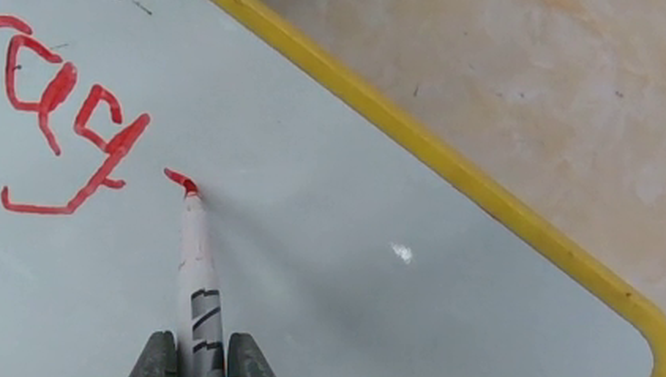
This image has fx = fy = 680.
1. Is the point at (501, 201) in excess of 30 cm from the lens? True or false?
False
